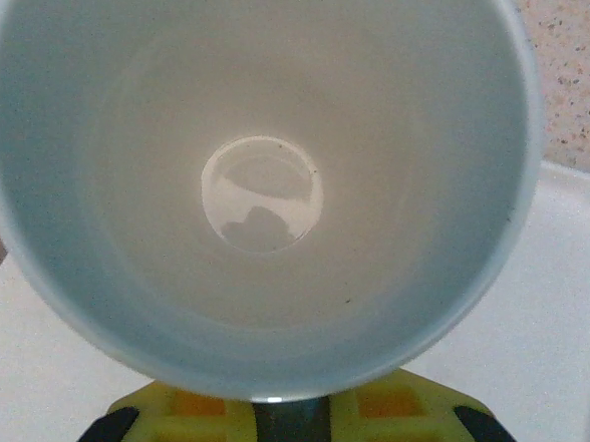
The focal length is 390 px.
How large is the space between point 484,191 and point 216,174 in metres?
0.104

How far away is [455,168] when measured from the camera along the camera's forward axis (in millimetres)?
72

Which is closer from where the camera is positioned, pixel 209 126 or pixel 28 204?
pixel 28 204

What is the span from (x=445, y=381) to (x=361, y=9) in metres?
0.139

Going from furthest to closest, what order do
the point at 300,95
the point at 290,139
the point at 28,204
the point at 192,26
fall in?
the point at 290,139 → the point at 300,95 → the point at 192,26 → the point at 28,204

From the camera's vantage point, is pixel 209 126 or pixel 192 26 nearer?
pixel 192 26

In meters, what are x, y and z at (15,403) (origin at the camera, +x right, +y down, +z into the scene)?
(-0.102, 0.067, 0.141)

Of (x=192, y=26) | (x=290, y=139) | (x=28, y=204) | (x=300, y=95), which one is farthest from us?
(x=290, y=139)

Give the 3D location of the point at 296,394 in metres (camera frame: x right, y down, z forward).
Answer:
(0.000, 0.021, 0.047)

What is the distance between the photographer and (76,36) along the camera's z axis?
69mm

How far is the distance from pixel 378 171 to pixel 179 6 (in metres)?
0.060

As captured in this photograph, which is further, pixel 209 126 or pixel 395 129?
pixel 209 126

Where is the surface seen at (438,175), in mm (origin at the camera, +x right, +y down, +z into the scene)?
(28, -9, 77)

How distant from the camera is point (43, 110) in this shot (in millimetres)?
66

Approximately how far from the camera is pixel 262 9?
0.085 meters

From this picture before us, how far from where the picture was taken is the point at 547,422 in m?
0.158

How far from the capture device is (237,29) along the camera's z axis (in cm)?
9.2

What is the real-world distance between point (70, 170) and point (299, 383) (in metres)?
0.057

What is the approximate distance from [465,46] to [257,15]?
0.046 m

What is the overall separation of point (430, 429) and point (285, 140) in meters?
0.109

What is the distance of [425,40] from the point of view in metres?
0.072

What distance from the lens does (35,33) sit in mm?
61

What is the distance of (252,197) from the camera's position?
0.485 feet
